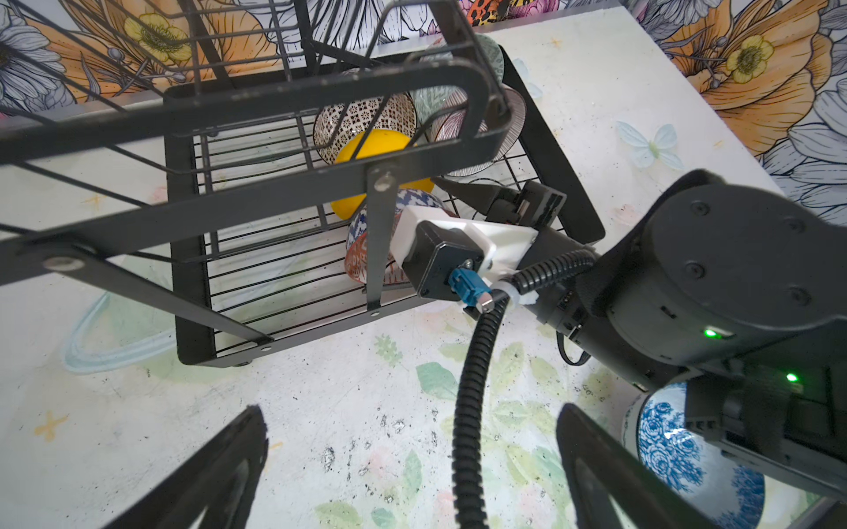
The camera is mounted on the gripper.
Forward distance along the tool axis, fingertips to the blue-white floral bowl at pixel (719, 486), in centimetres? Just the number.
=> 9.3
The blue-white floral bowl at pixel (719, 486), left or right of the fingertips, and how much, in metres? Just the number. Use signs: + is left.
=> -0.289
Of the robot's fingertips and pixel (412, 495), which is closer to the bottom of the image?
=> pixel (412, 495)
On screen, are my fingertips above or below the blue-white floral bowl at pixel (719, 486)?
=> above
